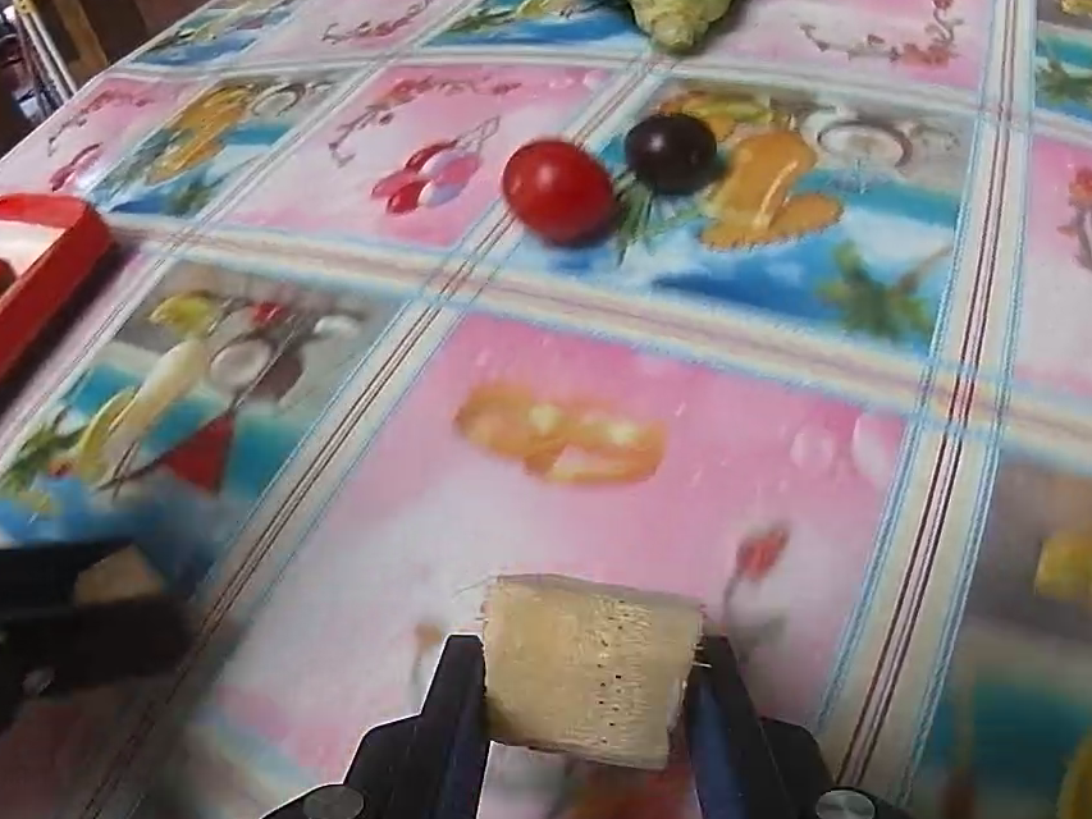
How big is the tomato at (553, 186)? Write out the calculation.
True size ≈ 3.4 cm
Edges: (516, 150), (600, 233)
Apparent size = √((600 - 516)² + (233 - 150)²) = 118 px
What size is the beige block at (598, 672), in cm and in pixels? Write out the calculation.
True size ≈ 2.8 cm
Edges: (483, 653), (684, 686)
Apparent size = √((684 - 483)² + (686 - 653)²) = 204 px
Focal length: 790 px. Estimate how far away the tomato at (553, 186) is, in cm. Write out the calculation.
Distance from the camera = focal length × true size / apparent size = 790 × 3.4 / 118 = 22.8 cm
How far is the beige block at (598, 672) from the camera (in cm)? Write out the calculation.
Distance from the camera = focal length × true size / apparent size = 790 × 2.8 / 204 = 10.8 cm
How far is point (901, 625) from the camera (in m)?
0.143
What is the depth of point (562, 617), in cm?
10.5
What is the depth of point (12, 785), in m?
0.153
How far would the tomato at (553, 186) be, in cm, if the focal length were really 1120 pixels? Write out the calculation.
Distance from the camera = focal length × true size / apparent size = 1120 × 3.4 / 118 = 32.3 cm
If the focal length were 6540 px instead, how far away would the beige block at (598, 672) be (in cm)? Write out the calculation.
Distance from the camera = focal length × true size / apparent size = 6540 × 2.8 / 204 = 89.8 cm
